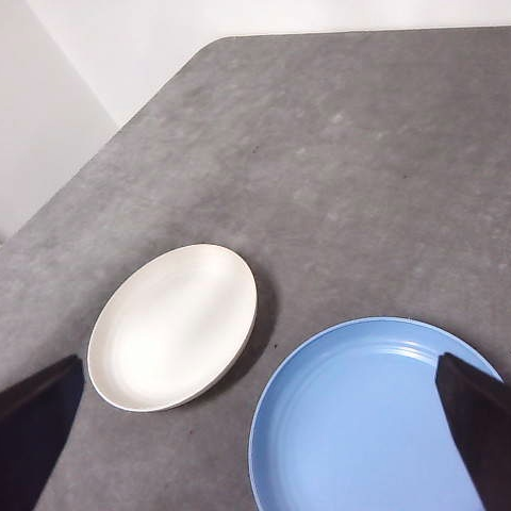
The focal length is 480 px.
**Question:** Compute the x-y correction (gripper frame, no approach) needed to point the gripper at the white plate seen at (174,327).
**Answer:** Left by 9.3 centimetres and down by 19.1 centimetres

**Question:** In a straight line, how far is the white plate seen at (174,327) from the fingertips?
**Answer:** Roughly 41.2 centimetres

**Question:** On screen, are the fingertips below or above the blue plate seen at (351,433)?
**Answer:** Above

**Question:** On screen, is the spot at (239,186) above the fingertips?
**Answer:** Yes

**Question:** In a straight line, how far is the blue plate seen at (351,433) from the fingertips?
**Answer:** Roughly 28.9 centimetres

